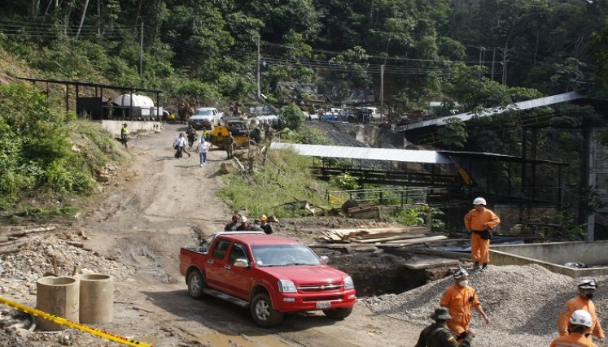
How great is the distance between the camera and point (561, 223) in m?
28.3

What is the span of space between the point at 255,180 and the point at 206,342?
18779mm

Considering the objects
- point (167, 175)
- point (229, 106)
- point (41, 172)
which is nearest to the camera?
point (41, 172)

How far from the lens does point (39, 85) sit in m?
43.1

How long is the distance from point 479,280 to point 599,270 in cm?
300

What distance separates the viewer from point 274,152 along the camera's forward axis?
33.5 meters

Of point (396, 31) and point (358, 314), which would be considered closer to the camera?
point (358, 314)

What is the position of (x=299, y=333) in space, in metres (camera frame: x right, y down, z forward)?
(-0.07, 2.83, 11.17)

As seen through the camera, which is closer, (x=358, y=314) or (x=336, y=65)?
(x=358, y=314)

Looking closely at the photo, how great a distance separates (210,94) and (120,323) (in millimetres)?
48573

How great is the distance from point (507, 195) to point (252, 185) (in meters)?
18.0

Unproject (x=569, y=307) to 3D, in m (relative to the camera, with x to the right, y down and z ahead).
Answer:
(3.27, 1.66, 7.81)

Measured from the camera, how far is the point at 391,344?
35.6ft

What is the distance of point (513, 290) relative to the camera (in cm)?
1240

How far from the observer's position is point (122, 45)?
60219 millimetres

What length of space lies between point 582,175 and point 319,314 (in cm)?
3310

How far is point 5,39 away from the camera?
48.6 metres

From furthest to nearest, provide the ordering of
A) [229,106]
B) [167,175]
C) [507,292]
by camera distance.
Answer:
[229,106]
[167,175]
[507,292]

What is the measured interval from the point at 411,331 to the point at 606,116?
119 ft

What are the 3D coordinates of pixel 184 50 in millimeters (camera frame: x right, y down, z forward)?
(-12793, -13142, 67750)

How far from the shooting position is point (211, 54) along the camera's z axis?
67688 mm

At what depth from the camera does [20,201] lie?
2227 cm

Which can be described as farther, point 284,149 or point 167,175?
point 284,149
